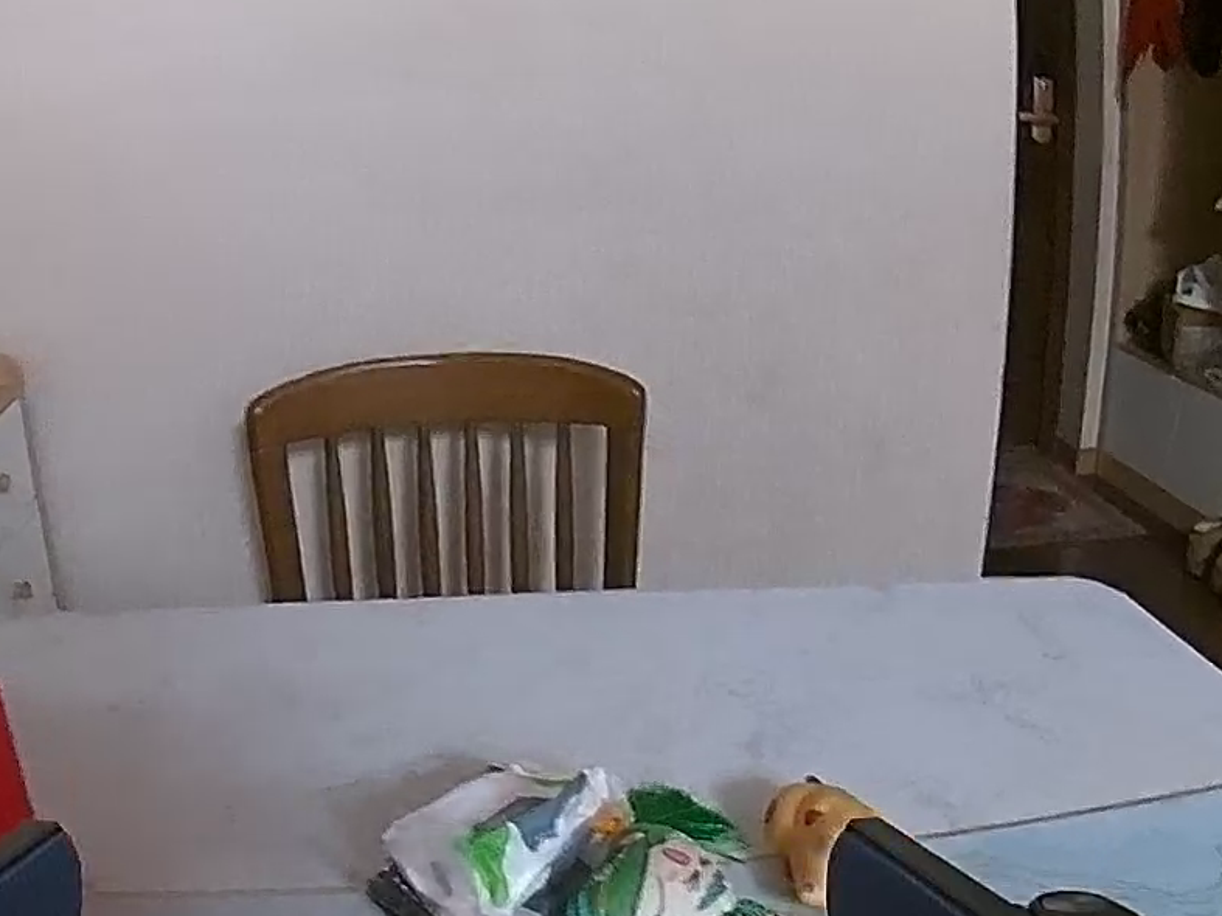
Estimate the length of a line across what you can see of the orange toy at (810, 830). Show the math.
Actual span ≈ 4.5 cm
Endpoints: (782, 876), (837, 787)
Span in the image = √((837 − 782)² + (876 − 787)²) = 105 px
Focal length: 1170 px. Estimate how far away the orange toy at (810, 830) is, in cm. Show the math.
Depth = focal length × actual span / span in the image = 1170 × 4.5 / 105 = 50.1 cm
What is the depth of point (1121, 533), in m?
2.600
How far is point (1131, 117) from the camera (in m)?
2.612
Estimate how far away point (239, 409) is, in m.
1.403
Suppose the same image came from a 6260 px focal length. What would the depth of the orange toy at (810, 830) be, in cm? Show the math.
Depth = focal length × actual span / span in the image = 6260 × 4.5 / 105 = 268.3 cm
